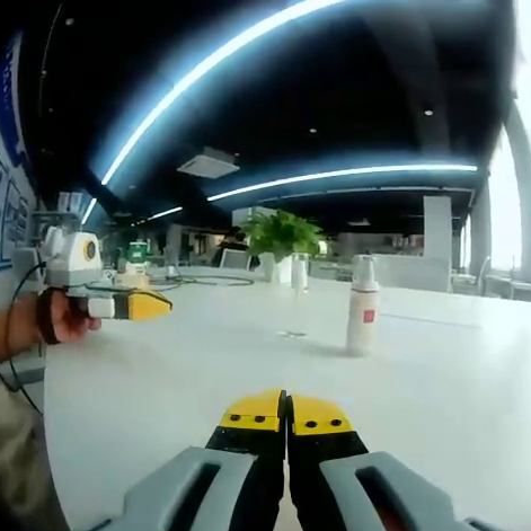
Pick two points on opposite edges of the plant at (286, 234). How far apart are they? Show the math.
True size ≈ 29.8 cm
Endpoints: (249, 238), (319, 232)
Size in the image = √((319 − 249)² + (238 − 232)²) = 70 px
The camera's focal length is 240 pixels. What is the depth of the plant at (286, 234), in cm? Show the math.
Distance from the camera = focal length × true size / size in the image = 240 × 29.8 / 70 = 102.2 cm
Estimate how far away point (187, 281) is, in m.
0.94
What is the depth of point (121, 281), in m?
0.60
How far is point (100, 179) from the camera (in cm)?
352.8
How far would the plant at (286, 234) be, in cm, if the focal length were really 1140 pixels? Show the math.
Distance from the camera = focal length × true size / size in the image = 1140 × 29.8 / 70 = 485.3 cm
